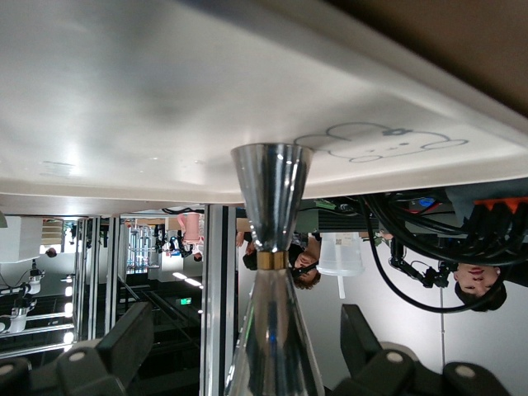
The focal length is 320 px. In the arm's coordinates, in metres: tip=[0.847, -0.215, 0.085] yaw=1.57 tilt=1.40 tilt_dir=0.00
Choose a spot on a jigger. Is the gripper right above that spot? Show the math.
Jigger: at (272, 206)
Going straight down, the gripper lands at: (245, 158)
Error right in the picture: about 0.014 m
Error up in the picture: about 0.021 m (measured in the arm's xy plane; from this camera angle, the point appears below the landing spot)
Picture right, in the arm's axes = (cos(yaw), sin(yaw)) = (cos(1.57), sin(1.57)) = (0.001, 1.000)
Picture up, in the arm's axes = (-sin(yaw), cos(yaw)) = (-1.000, 0.001)
Move = error right * picture right + error up * picture up = 0.014 * (0.001, 1.000) + 0.021 * (-1.000, 0.001) = (-0.021, 0.014) m
Target = tip + move = (0.847, -0.215) + (-0.021, 0.014) = (0.826, -0.201) m
Length of the move = sqrt((-0.021)^2 + 0.014^2) = 0.025 m
Lined up (within 0.02 m)? 0.025 >= 0.02, so no
